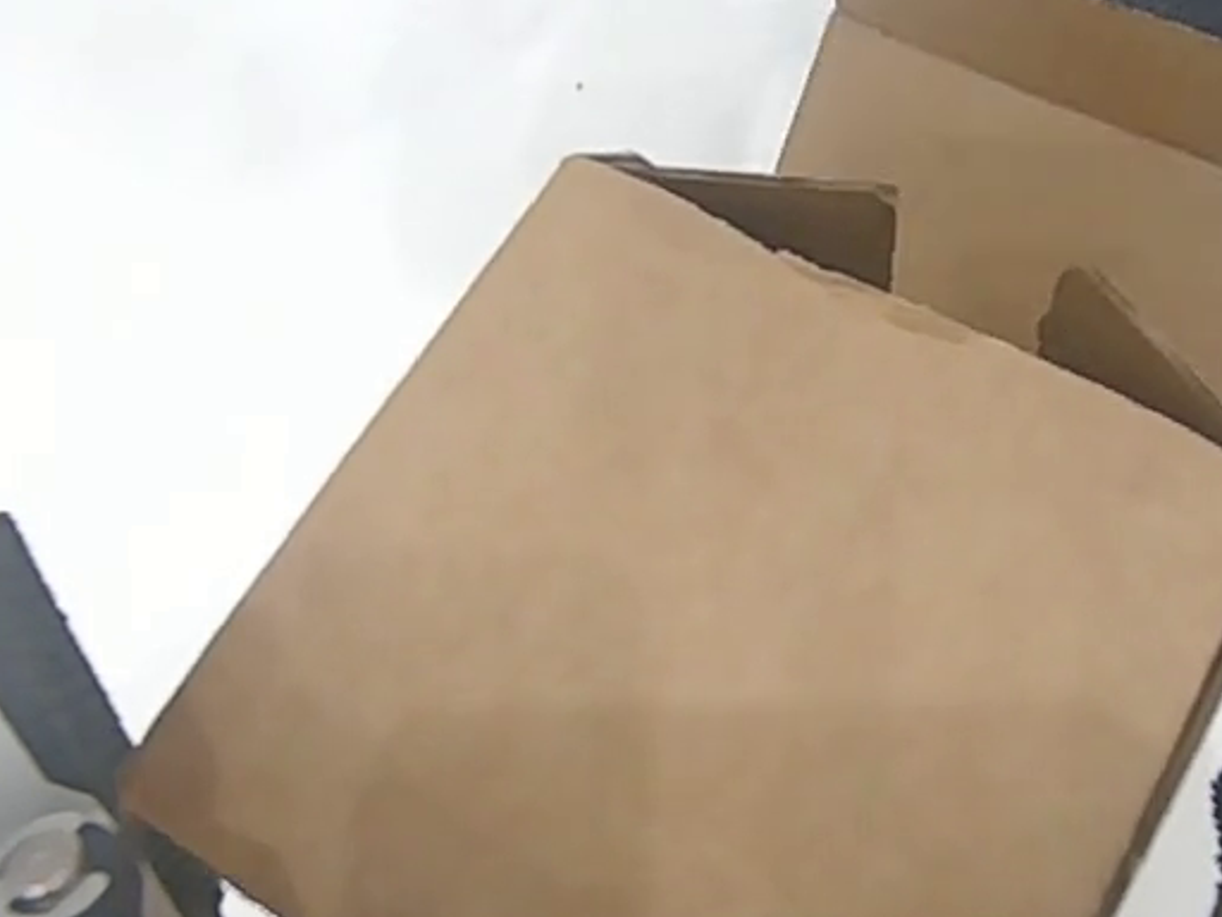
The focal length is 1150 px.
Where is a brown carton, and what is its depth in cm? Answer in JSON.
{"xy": [721, 700], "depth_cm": 9.7}
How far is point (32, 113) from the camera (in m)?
0.24
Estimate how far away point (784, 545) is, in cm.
10.1
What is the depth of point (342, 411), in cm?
20.6
